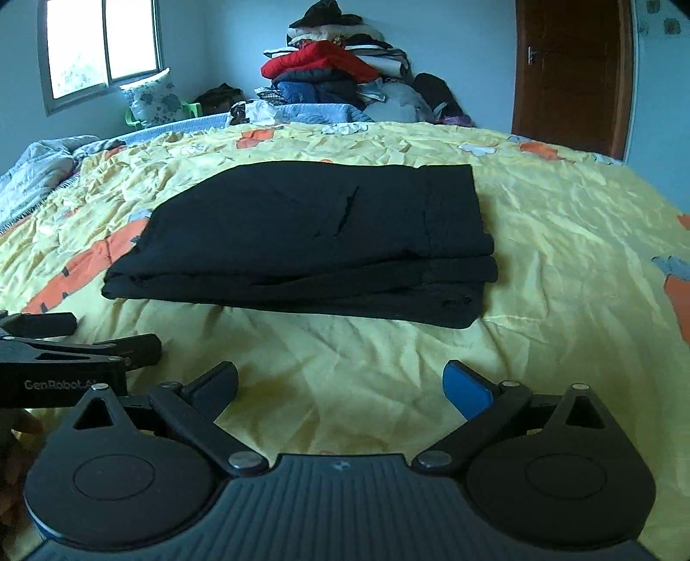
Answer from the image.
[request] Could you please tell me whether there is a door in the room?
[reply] Yes, there is a brown door in the background.
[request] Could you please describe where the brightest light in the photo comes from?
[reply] The window at the upper left.
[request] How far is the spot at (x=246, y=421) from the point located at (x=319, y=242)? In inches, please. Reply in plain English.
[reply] ~4.5 inches
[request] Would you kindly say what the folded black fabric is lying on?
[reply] On the yellow bed sheet.
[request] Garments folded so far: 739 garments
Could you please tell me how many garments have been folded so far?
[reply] So far, 739 garments have been folded.
